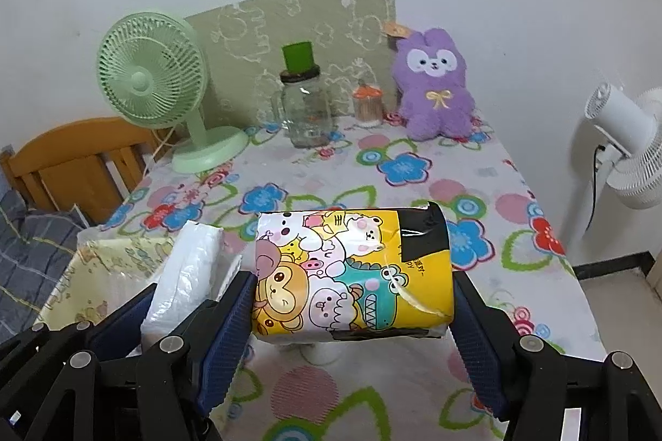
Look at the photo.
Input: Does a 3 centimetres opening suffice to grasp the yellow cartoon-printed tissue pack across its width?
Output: No
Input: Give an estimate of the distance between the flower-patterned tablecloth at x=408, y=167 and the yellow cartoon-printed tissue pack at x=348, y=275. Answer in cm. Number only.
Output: 42.2
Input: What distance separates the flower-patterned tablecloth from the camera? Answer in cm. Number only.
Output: 51.8
